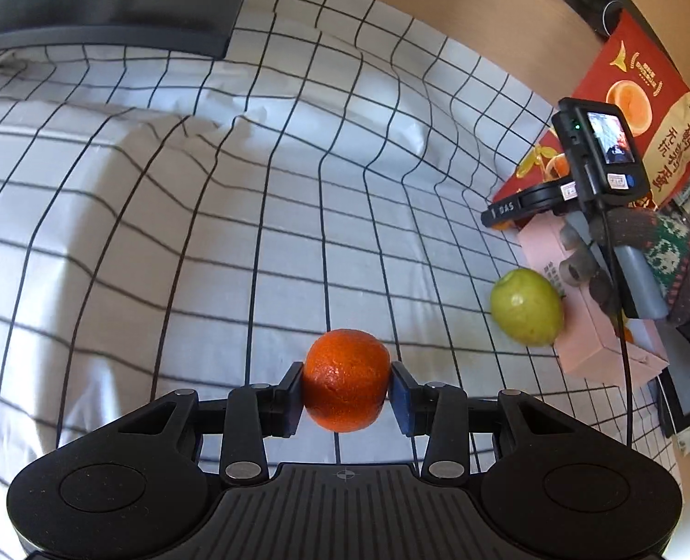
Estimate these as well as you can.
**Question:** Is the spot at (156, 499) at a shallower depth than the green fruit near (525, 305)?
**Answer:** Yes.

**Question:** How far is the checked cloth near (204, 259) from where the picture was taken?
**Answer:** About 20.5 centimetres.

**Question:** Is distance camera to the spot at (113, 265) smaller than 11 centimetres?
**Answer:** No.

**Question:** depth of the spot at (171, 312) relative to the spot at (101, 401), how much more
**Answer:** About 5.4 centimetres.

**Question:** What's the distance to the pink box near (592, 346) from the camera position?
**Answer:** About 25.8 centimetres.

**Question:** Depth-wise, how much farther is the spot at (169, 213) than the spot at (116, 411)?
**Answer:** About 8.0 centimetres.

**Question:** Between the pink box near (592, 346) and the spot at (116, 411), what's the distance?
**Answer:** About 36.2 centimetres.

